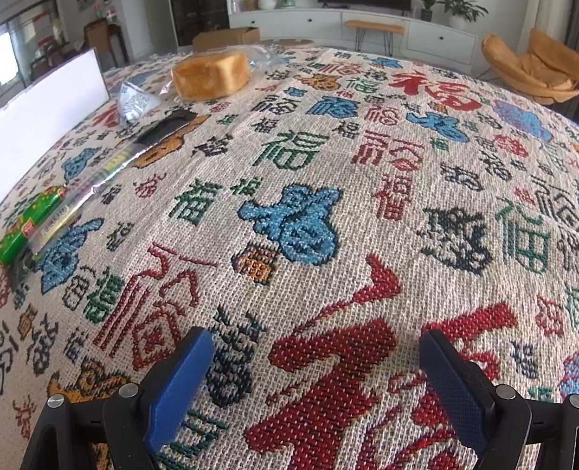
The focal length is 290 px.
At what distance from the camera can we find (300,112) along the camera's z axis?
0.242 metres

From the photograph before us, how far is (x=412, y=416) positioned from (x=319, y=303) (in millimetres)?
63

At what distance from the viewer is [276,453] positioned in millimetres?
83

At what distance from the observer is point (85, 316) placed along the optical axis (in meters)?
0.125

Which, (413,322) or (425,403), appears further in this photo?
(413,322)

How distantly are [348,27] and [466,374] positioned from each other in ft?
9.020

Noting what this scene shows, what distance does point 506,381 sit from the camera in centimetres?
8.7

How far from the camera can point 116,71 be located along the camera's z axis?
53.8 centimetres

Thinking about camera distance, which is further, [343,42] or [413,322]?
[343,42]

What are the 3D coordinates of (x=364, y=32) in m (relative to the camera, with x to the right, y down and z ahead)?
(0.604, -1.783, 1.984)

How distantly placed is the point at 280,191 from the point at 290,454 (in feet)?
0.458

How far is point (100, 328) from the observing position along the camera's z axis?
0.120 meters

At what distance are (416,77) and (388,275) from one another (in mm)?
319

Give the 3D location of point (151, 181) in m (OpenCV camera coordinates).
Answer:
(-0.105, -0.042, 0.197)

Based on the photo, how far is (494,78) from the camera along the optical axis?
1.300 m

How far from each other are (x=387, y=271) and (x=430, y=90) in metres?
0.268

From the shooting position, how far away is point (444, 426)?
0.082 m

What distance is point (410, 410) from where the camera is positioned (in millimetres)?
89

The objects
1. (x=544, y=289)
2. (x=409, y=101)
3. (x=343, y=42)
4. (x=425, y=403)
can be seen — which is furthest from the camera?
(x=343, y=42)

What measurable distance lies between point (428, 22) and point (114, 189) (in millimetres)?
2662

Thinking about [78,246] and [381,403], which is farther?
[78,246]

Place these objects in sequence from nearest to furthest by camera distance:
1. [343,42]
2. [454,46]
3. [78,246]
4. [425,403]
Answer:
[425,403] → [78,246] → [454,46] → [343,42]

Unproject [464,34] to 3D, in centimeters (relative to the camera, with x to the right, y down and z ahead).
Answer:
(140.2, -172.9, 162.3)
